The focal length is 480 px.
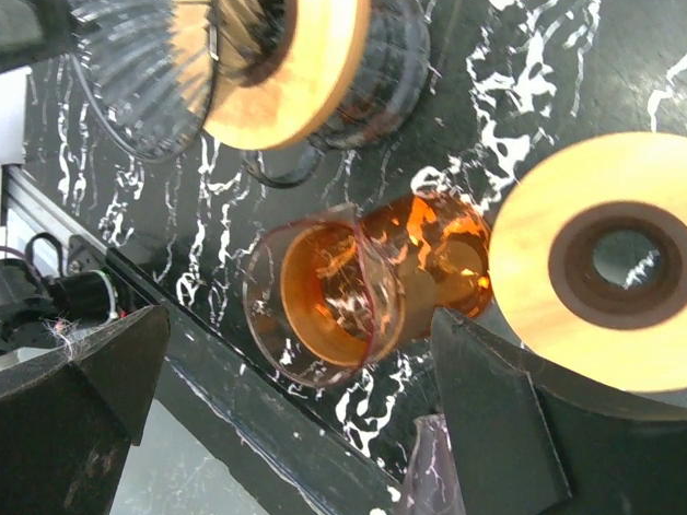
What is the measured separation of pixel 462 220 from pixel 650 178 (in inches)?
3.90

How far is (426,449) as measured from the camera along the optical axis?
327mm

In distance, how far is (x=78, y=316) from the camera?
0.477 metres

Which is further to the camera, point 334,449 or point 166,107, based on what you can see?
point 334,449

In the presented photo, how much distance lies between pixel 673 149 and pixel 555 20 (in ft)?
0.302

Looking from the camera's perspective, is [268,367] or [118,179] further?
[118,179]

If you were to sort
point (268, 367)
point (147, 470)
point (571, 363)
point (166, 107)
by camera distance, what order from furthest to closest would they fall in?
1. point (147, 470)
2. point (268, 367)
3. point (571, 363)
4. point (166, 107)

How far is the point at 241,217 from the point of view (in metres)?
0.399

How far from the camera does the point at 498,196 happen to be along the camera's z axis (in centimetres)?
27.7

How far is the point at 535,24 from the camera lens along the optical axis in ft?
0.832

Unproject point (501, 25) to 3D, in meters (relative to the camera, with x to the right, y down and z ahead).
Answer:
(0.086, -0.127, 0.263)

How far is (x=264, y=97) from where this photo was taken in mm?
226

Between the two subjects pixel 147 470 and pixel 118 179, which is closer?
pixel 118 179

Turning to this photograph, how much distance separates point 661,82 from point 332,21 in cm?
15.7

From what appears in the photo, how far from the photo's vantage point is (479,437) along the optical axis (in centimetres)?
10.7

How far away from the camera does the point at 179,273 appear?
0.459 metres

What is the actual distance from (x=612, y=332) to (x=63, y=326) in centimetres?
46.8

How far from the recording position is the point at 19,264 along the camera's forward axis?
1.468ft

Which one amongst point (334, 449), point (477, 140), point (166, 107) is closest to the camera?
point (166, 107)

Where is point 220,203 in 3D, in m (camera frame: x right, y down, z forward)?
(-0.108, -0.047, 0.412)

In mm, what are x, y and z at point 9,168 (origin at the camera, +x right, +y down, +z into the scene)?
(-488, -129, 663)

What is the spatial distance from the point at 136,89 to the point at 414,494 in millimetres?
314

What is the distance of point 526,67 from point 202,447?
442 millimetres
